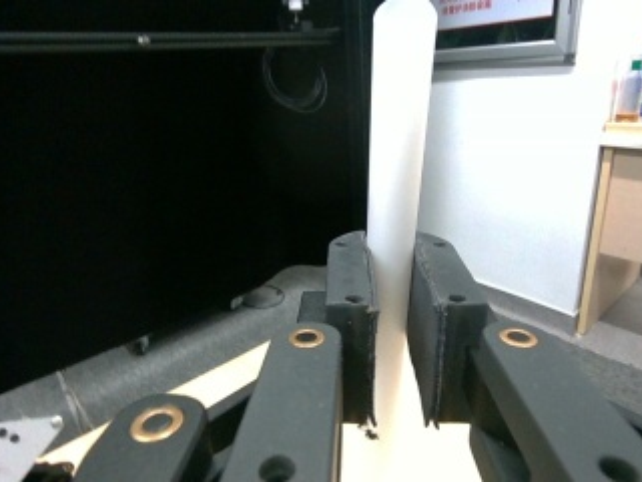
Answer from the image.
pixel (77, 237) depth estimate - 4.1 ft
camera depth of pixel (552, 27) - 4.1 ft
larger camera distance pixel (299, 278) or pixel (197, 29) - Pixel (299, 278)
camera range to pixel (526, 89) - 4.6 ft
pixel (33, 67)/pixel (157, 203) farther from lens - Pixel (157, 203)
point-to-point distance pixel (33, 67)–pixel (157, 203) - 1.5 ft
